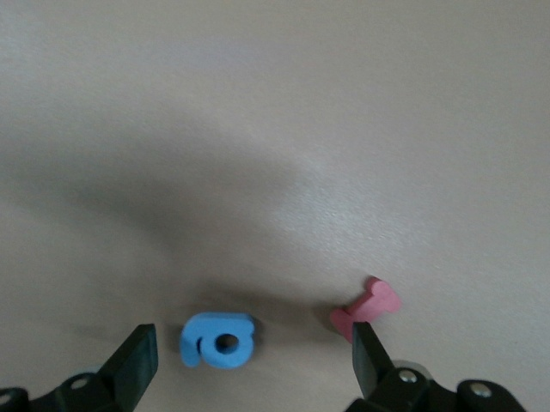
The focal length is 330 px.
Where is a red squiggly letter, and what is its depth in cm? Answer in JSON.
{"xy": [368, 308], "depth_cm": 15.6}
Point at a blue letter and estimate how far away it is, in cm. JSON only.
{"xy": [220, 341], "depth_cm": 15.8}
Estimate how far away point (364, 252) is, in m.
0.16
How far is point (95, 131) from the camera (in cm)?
14.6
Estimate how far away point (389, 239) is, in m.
0.16
